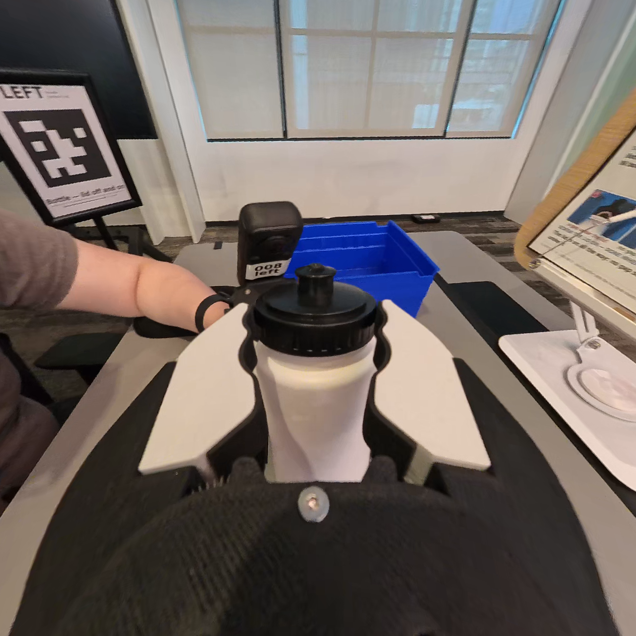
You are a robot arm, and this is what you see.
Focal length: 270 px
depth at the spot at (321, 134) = 2.50 meters
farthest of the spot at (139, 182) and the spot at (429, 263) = the spot at (139, 182)
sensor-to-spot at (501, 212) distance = 3.16 meters
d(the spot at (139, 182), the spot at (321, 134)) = 1.68 meters
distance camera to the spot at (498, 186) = 2.91 meters
